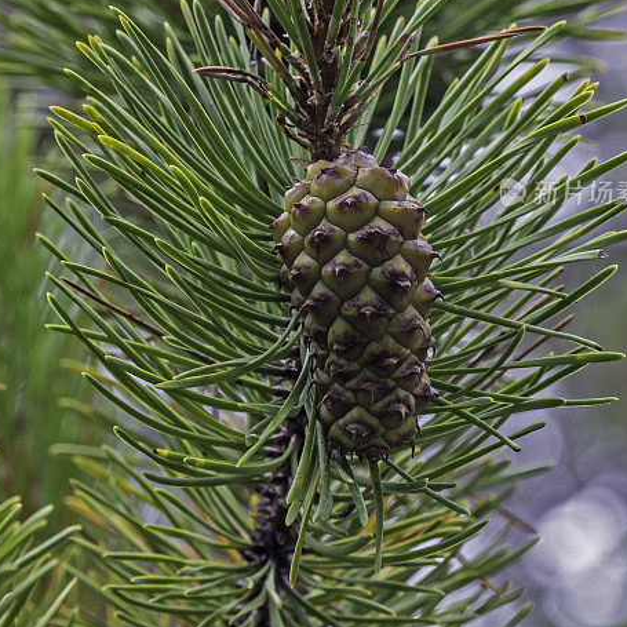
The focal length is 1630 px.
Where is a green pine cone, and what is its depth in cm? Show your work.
Position in the image: (361, 299)
Endpoints: (342, 153), (383, 456)
Span in the image = √((383 − 342)² + (456 − 153)²) = 306 px
True span ≈ 4.8 cm
Distance = focal length × true span ÷ span in the image = 1630 × 4.8 ÷ 306 = 25.6 cm
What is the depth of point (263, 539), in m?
0.301
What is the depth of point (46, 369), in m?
0.375
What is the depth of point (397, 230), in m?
0.255
